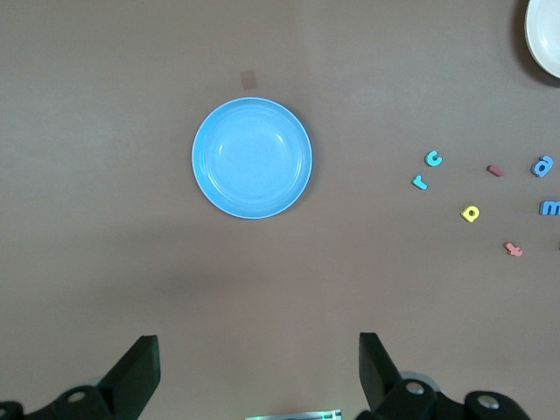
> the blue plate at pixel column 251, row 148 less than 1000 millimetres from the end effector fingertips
Yes
